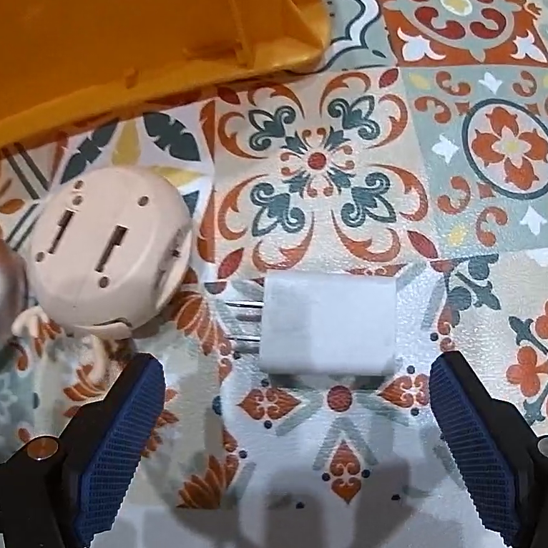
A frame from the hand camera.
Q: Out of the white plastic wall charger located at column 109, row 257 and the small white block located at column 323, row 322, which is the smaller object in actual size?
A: the small white block
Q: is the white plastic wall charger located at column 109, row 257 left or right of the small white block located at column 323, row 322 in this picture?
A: left
